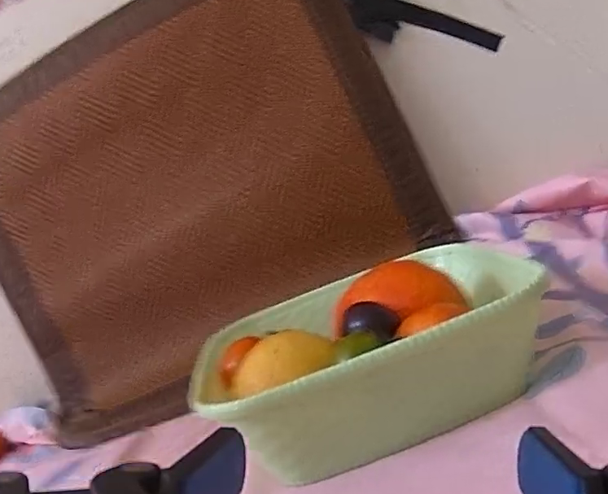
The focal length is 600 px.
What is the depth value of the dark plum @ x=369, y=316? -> 270 mm
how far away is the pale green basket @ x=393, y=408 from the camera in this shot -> 244 mm
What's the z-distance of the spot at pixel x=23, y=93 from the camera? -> 483 mm
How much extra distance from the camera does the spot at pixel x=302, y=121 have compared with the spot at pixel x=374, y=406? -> 238 mm
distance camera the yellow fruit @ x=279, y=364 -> 262 mm
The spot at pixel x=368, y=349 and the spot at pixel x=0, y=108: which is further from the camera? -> the spot at pixel x=0, y=108
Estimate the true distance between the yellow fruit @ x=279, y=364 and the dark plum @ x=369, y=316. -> 45 mm
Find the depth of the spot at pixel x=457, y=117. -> 503 mm
